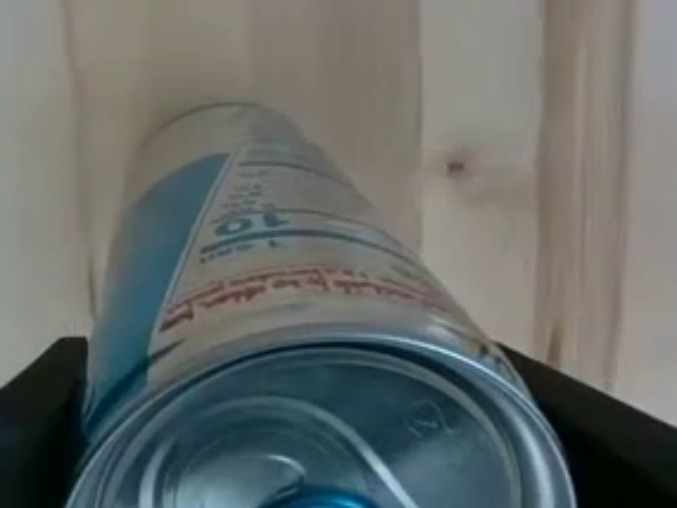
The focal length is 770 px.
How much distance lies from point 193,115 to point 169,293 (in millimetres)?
120

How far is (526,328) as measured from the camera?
0.776 feet

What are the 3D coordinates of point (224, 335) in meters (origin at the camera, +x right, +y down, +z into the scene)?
(-0.011, 0.007, 0.070)

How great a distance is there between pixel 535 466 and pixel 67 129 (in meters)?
0.16

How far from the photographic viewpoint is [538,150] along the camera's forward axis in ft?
0.72

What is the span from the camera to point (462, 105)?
8.29 inches

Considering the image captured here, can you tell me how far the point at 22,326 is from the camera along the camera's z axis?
212 mm

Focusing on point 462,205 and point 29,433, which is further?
point 462,205

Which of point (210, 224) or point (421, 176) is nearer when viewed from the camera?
point (210, 224)

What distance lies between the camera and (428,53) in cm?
20.5

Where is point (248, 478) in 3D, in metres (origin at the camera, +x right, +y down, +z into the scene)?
(-0.009, 0.021, 0.073)

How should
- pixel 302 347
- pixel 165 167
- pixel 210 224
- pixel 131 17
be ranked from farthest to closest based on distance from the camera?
1. pixel 131 17
2. pixel 165 167
3. pixel 210 224
4. pixel 302 347

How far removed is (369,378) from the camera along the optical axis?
0.07m

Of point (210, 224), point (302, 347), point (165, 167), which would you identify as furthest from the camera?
point (165, 167)

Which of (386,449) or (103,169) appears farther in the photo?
(103,169)

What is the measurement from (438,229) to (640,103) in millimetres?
62

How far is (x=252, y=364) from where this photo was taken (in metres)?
0.07

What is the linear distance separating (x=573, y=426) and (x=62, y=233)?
6.28 inches

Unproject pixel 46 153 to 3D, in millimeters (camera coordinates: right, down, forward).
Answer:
(-78, -27, 197)

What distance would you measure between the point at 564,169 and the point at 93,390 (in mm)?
171

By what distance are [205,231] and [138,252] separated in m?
0.01

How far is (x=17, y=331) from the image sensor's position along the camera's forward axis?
0.21 m

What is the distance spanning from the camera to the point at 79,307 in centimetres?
21.3
